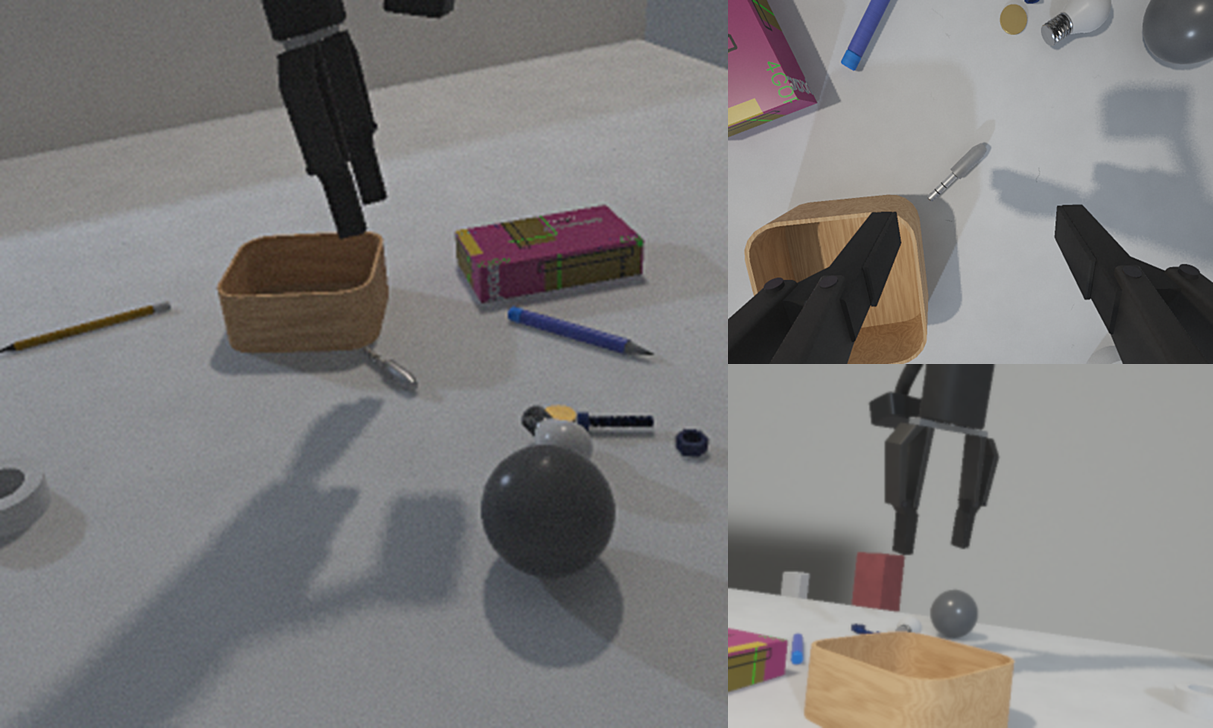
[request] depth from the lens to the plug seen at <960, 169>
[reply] 0.229m
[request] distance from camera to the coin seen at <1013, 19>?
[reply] 0.221m
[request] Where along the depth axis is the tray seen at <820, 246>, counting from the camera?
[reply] 0.235m
